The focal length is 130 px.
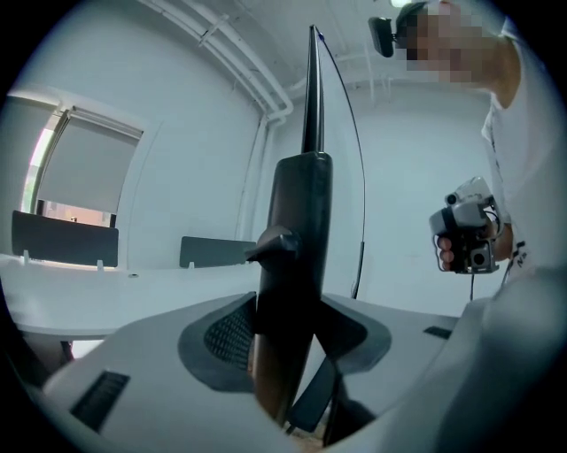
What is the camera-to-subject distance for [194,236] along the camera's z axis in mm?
960

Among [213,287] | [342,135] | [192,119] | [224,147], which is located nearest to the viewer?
[213,287]

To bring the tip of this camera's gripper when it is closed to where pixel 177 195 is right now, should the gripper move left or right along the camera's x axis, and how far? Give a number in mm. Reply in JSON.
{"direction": "left", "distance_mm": 793}

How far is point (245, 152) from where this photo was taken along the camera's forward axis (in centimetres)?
136.6

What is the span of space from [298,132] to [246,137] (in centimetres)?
72.5

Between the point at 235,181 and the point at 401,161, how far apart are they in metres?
1.725

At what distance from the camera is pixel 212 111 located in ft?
3.066

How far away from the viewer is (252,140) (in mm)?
1439

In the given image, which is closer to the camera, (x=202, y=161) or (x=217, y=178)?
(x=202, y=161)

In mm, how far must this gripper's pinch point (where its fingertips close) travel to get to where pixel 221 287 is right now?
748

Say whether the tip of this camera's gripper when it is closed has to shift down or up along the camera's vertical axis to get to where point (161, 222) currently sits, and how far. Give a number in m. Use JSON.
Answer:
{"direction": "up", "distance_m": 0.083}

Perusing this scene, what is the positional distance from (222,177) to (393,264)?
68.67 inches

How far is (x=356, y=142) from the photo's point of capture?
1.228 meters

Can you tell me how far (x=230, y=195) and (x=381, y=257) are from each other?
5.002ft

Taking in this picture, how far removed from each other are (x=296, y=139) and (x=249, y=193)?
977 millimetres

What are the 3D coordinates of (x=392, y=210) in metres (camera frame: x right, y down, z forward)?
(0.988, -0.153, 1.021)

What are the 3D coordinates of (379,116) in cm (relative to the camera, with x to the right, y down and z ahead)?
(117.2, -135.5, 113.9)

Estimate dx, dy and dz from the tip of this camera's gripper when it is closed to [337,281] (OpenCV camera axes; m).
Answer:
(0.464, 0.435, 0.978)

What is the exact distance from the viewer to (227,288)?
0.683 meters

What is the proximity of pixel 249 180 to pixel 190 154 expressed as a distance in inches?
26.35

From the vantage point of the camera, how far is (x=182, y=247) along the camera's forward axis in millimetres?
818

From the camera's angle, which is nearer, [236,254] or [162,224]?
[162,224]

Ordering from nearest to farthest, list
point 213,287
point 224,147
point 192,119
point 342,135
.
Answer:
1. point 213,287
2. point 192,119
3. point 224,147
4. point 342,135

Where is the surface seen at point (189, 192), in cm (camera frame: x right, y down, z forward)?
(-73.9, -27.0, 90.3)

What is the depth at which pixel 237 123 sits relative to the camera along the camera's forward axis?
121.2cm

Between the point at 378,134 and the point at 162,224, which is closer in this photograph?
the point at 162,224

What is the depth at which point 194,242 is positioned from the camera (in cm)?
89.1
